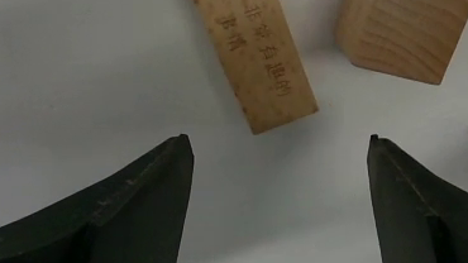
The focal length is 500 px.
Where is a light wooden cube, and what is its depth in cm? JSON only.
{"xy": [402, 15], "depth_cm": 14.4}
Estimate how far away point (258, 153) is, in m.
0.19
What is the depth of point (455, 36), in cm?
14.8
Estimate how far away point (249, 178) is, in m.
0.19
